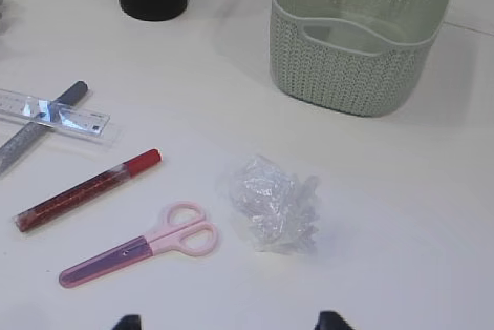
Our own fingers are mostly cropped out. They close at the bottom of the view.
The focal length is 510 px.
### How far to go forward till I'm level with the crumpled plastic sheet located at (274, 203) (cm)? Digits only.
26.7

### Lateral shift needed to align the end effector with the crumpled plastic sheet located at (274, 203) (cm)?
4.2 right

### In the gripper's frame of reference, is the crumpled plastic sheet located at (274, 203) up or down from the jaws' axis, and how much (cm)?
8.0 down

